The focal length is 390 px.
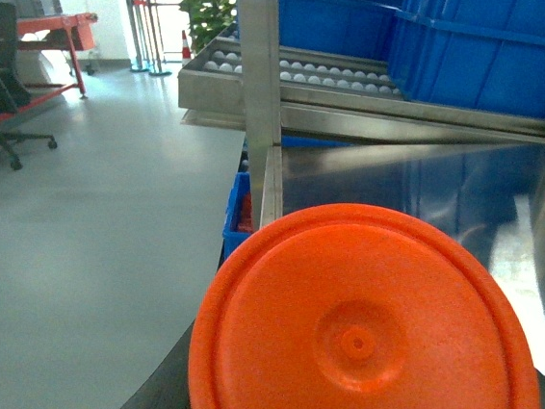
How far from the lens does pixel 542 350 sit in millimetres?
317

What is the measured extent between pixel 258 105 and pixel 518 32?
0.520m

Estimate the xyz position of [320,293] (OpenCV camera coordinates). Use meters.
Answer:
(0.008, 0.015, 0.066)

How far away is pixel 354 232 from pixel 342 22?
122.3cm

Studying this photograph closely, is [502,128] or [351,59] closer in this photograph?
[502,128]

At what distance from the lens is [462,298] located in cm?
6.4

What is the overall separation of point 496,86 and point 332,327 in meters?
0.877

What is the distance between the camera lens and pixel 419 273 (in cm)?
6.5

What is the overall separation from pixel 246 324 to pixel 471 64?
0.851 meters

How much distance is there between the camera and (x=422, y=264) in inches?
2.58

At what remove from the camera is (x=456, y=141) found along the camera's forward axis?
74.2 cm

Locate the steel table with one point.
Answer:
(409,190)

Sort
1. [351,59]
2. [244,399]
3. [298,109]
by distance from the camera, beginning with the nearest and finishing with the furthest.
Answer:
1. [244,399]
2. [298,109]
3. [351,59]

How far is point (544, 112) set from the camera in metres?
0.788

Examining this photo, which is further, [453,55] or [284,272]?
[453,55]

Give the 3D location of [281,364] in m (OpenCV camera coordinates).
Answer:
(0.002, 0.027, 0.065)

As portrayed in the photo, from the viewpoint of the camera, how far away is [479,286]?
0.065 m

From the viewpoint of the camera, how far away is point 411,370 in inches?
2.51

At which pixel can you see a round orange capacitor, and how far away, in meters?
(361, 325), 0.066 meters
